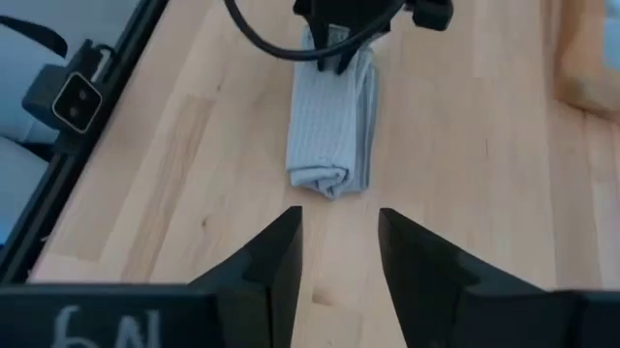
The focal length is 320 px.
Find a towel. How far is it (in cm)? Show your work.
Pixel: (334, 100)
Opposite edges: (291, 115), (374, 124)
Size in pixels = sqrt((374 - 291)^2 + (124 - 115)^2) = 83 px
Real size: about 9.3 cm
Distance from the camera = focal length * real size / size in pixels = 320 * 9.3 / 83 = 35.9 cm
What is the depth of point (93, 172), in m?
0.30
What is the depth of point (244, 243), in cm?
29.6
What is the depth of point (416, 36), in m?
0.41
